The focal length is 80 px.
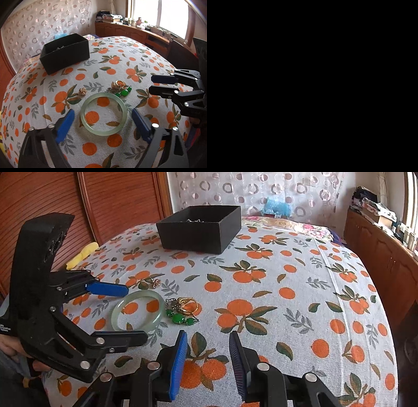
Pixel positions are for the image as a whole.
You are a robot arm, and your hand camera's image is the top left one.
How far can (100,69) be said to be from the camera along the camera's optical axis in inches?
7.26

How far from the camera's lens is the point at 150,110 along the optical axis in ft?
0.40

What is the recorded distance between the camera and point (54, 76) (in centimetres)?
17.2

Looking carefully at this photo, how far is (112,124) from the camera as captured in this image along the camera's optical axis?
0.358ft

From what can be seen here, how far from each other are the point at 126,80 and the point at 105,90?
5.1cm

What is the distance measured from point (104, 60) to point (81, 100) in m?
0.13

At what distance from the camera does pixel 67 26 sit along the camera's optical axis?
136.7cm

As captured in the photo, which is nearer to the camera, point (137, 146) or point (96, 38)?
point (137, 146)

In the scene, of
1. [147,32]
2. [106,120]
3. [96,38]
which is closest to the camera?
[106,120]

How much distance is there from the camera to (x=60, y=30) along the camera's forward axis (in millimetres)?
1324

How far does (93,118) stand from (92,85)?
0.07 meters

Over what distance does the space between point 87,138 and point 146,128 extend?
79 millimetres

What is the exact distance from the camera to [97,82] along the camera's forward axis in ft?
0.52

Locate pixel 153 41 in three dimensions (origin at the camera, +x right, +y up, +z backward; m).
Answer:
(0.783, 0.728, -0.887)

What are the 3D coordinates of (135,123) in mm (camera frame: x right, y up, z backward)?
(44, -48, -93)

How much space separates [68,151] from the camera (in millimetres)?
80

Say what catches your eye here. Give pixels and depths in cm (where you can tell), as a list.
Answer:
- wooden cabinet (142, 34): 94.6 cm
- pale green jade bangle (103, 132)
- black open box (64, 52): 16.0 cm
- orange-print tablecloth (129, 54): 23.7 cm
- small gold flower earring (83, 91): 14.0 cm

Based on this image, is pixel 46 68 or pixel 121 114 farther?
pixel 46 68
